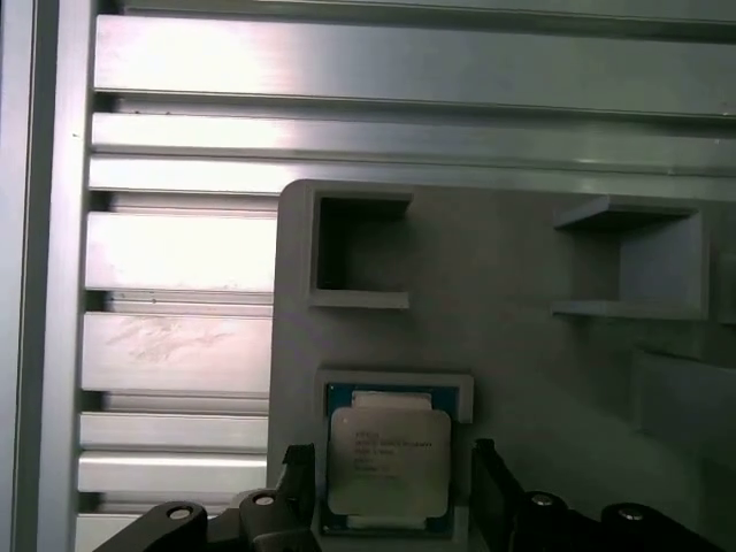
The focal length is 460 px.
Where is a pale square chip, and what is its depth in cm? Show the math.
Pixel: (389, 453)
Edges: (329, 461), (450, 464)
Size in pixels = √((450 - 329)² + (464 - 461)²) = 121 px
Physical size ≈ 4.3 cm
Distance = focal length × physical size / size in pixels = 460 × 4.3 / 121 = 16.3 cm
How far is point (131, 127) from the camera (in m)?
0.183
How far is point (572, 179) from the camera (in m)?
0.187
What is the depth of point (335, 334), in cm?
17.5
